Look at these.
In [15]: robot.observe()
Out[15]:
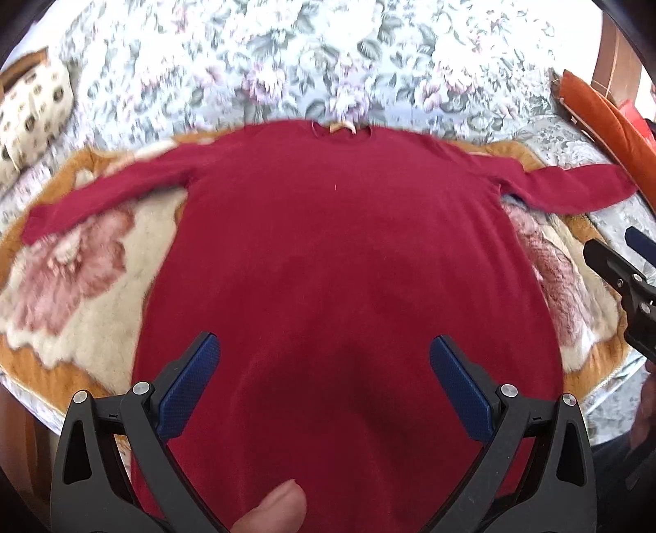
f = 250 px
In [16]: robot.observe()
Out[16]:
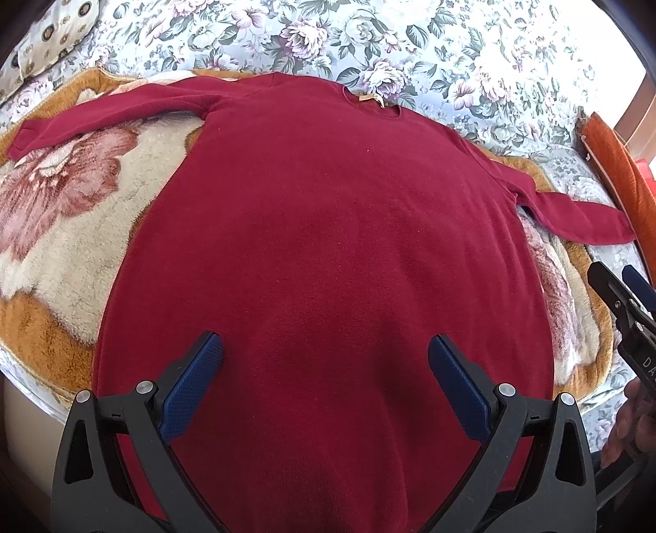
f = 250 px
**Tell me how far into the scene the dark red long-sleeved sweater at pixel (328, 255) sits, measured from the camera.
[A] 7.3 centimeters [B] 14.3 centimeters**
B

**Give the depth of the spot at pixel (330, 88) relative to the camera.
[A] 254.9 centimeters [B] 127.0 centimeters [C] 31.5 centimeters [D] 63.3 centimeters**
C

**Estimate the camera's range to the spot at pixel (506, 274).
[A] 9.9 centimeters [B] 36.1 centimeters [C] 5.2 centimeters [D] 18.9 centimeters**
D

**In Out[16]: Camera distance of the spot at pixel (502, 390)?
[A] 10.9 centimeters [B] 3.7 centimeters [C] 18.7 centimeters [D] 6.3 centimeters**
D

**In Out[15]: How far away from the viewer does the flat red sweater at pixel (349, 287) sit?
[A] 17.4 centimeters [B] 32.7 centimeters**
A

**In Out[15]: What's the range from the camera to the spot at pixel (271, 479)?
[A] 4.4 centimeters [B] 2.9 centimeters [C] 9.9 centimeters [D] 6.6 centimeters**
C

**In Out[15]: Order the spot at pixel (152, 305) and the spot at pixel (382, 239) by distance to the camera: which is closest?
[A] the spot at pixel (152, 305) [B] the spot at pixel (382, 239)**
A

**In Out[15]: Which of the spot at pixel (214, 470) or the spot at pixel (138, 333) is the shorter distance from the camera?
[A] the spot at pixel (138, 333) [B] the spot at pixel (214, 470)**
B

